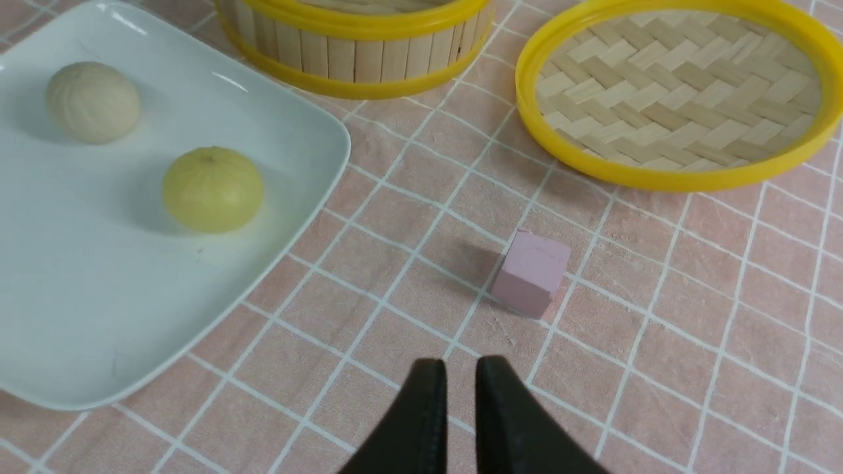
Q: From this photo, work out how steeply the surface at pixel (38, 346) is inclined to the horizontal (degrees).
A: 2
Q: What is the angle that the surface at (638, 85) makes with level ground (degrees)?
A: 14
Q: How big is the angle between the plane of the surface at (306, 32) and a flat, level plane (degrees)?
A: 89
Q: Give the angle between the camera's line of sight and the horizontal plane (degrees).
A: 56
